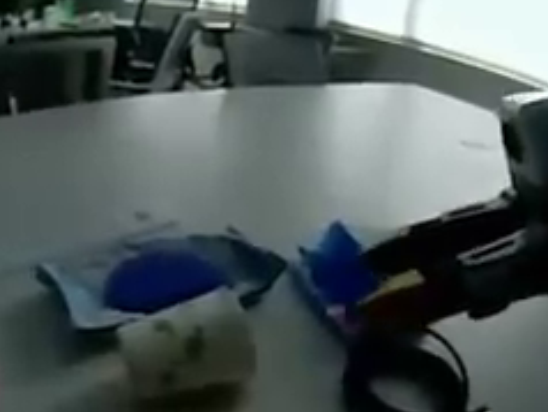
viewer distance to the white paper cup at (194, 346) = 32 cm
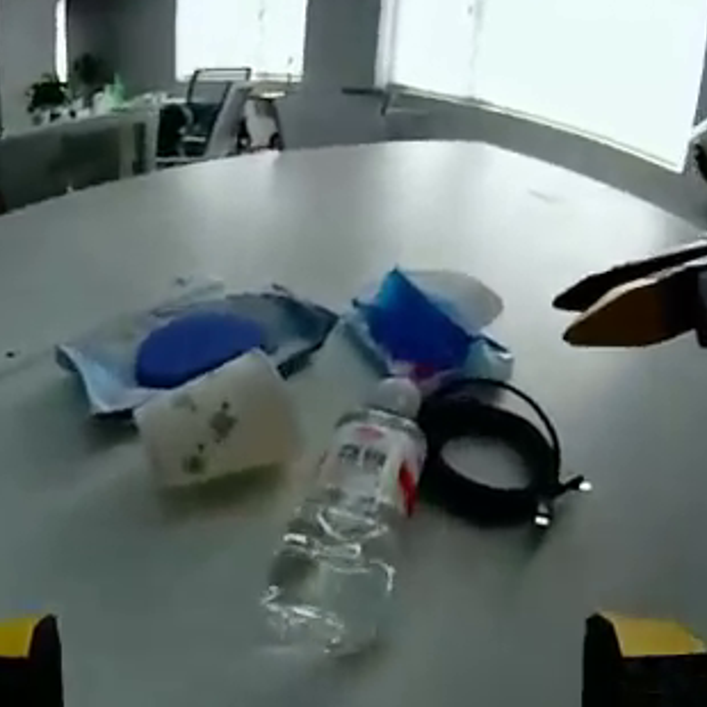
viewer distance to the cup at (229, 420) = 27 cm
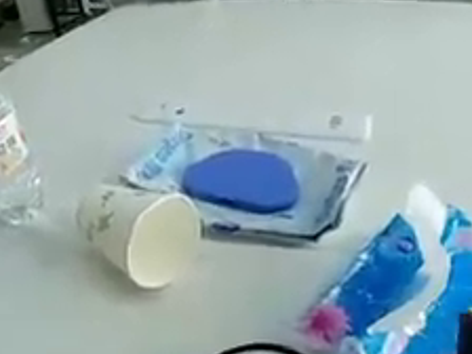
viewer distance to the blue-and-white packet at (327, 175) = 39 cm
